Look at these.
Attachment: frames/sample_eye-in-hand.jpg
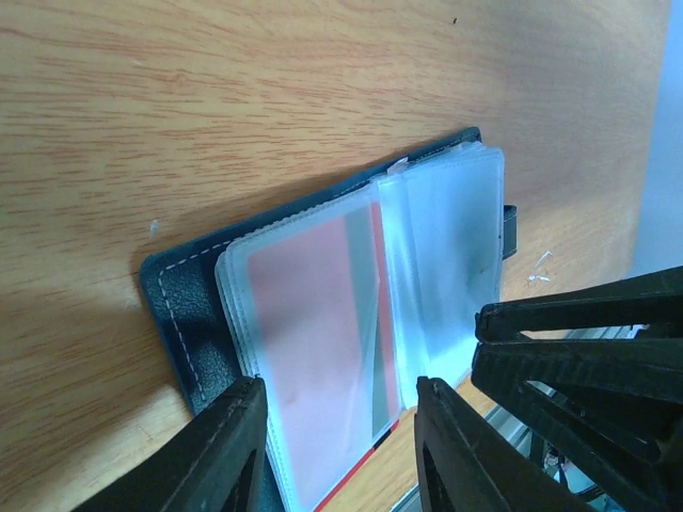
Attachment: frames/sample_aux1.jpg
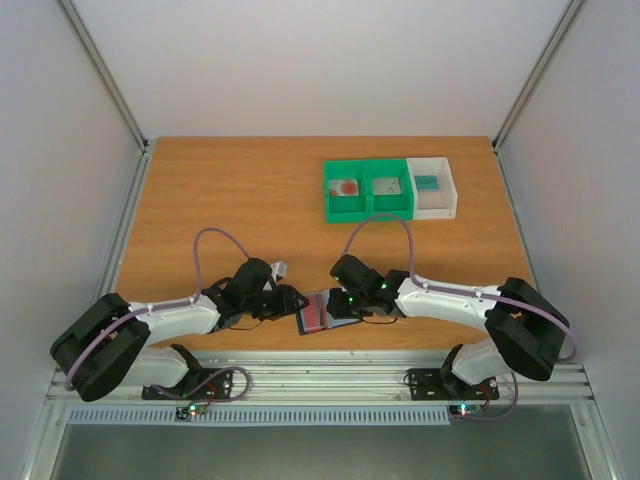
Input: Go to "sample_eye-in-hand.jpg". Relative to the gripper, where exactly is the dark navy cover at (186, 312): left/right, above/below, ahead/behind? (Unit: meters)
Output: 0.036 metres left, 0.017 metres up, 0.010 metres forward
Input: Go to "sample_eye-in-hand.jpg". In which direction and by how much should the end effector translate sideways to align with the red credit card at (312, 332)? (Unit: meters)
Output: 0.009 metres left
